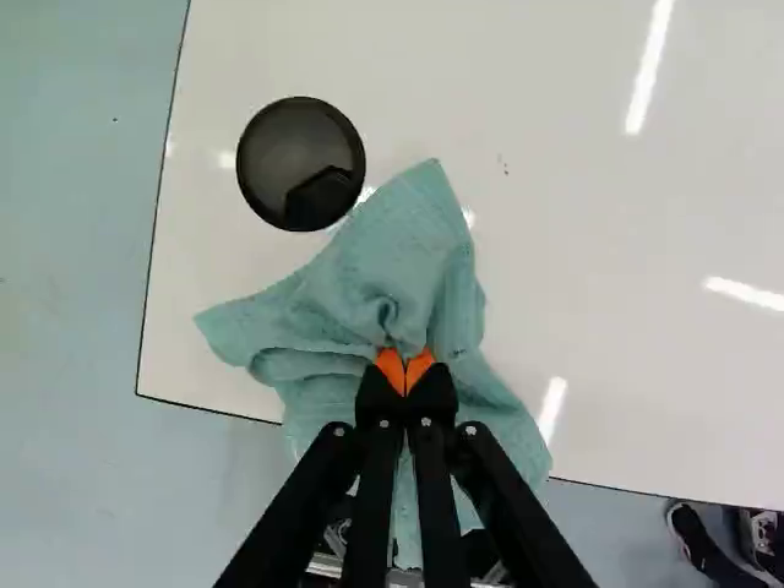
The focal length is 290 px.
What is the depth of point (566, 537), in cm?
106.7
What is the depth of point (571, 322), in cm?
21.2
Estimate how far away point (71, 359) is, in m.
0.972
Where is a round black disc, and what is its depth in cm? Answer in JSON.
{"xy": [300, 152], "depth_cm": 20.1}
